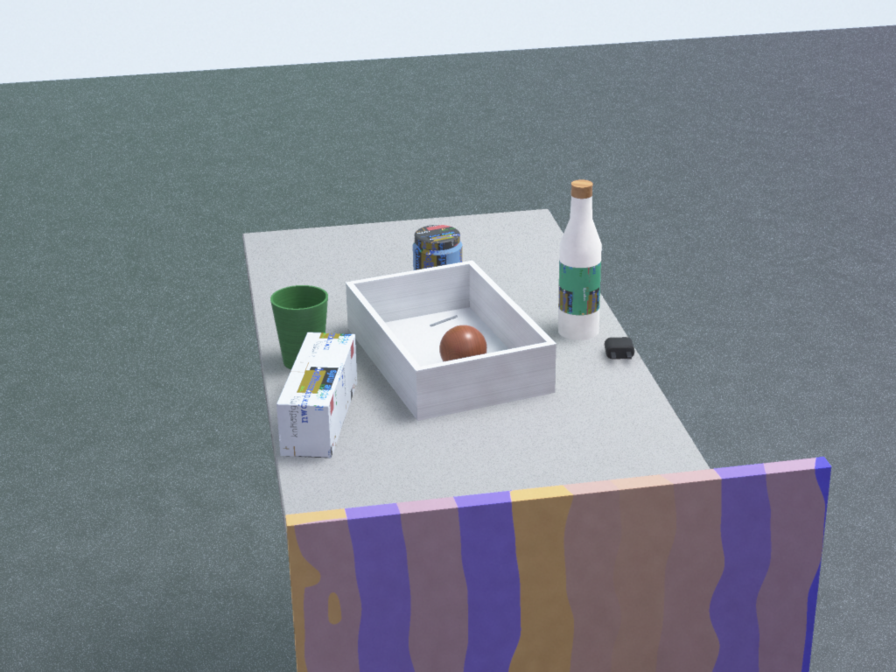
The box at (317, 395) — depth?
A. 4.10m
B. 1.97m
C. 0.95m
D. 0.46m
B
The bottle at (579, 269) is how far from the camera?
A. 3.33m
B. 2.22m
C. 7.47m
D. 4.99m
B
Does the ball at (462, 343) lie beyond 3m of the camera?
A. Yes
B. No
B
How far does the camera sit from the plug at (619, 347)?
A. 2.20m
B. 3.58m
A
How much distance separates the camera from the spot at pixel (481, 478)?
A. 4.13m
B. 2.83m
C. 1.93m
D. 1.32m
C
